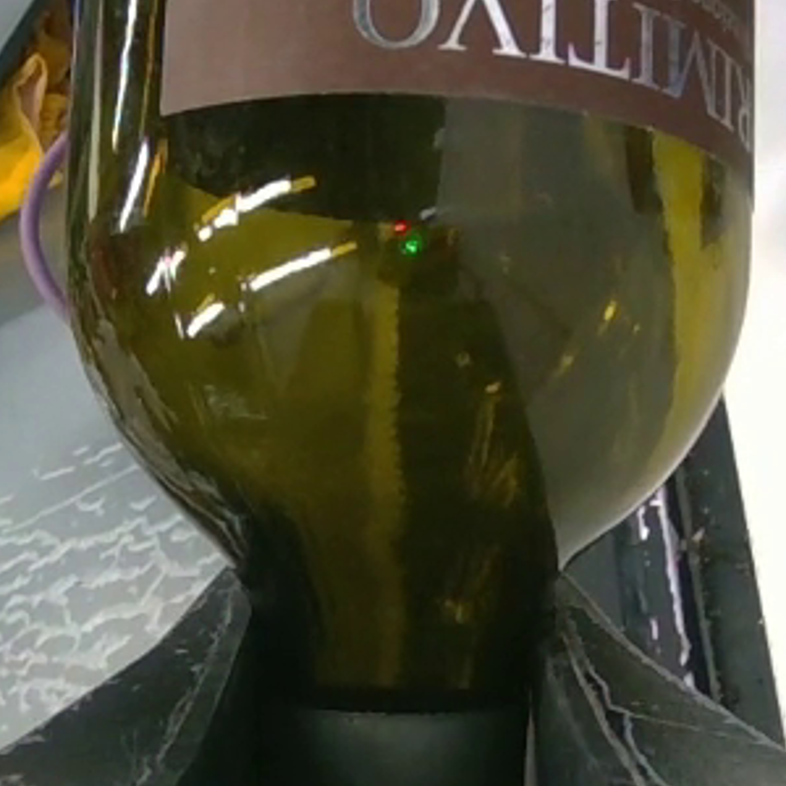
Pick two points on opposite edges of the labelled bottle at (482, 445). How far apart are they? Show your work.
Actual span ≈ 5.5 cm
Opposite edges: (132, 445), (687, 445)
Span in pixels = 687 - 132 = 555 px
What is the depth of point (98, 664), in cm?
49.1
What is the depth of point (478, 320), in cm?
9.8
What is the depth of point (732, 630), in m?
0.333
